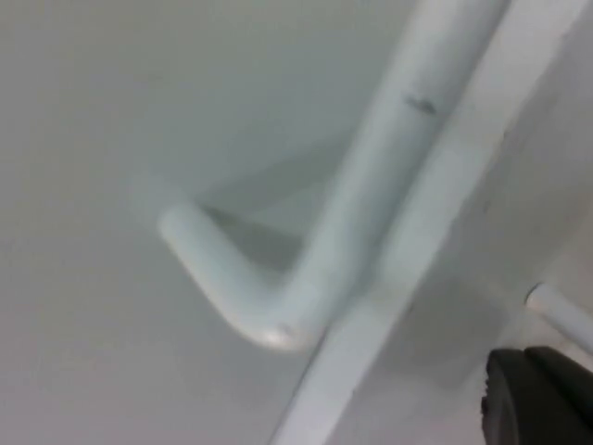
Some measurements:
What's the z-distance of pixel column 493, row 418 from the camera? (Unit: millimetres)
114 millimetres
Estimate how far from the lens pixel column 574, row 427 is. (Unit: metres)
0.086 metres
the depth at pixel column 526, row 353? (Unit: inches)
4.5 inches
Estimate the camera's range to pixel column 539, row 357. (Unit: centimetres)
11.1 centimetres
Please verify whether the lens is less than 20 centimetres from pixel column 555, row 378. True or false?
true
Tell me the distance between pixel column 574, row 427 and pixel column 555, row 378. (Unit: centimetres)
1.6 centimetres
